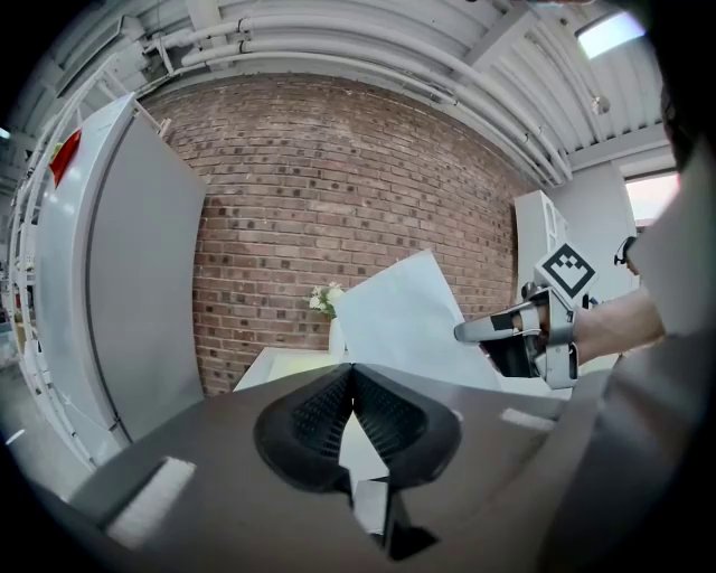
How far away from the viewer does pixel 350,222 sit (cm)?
approx. 81.3cm
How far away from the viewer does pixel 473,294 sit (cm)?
approx. 103.2cm
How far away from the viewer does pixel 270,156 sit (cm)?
approx. 70.1cm
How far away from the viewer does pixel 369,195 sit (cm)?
approx. 83.0cm
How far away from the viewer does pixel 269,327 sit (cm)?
approx. 74.9cm
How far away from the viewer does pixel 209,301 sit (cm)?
approx. 67.5cm
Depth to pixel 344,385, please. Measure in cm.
approx. 9.6cm
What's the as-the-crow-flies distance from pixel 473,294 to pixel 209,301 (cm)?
approx. 157.6cm
